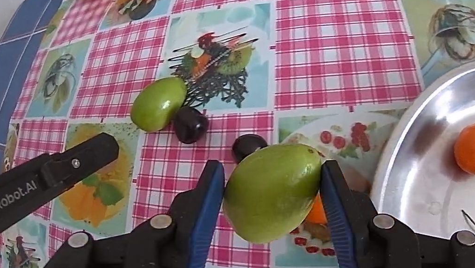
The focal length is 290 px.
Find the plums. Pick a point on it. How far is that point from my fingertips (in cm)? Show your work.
Where the fingertips would meet: pixel (270, 170), depth ≈ 12.9 cm
Plums: pixel (191, 124), depth ≈ 22.0 cm
Forward = object depth - fingertip depth = 22.0 - 12.9 = 9.1 cm
Right of the fingertips ≈ -6.2 cm
Down from the fingertips ≈ -1.1 cm
Straight-line distance = √(forward² + right² + down²) = √(9.1² + (-6.2)² + (-1.1)²) = 11.1 cm
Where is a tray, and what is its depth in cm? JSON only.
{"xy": [417, 159], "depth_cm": 18.3}
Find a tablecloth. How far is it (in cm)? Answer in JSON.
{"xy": [337, 41], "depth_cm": 24.9}
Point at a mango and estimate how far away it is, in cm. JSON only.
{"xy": [273, 200], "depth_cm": 11.3}
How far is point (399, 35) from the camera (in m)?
0.239
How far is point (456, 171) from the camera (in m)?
0.176
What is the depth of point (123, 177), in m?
0.234
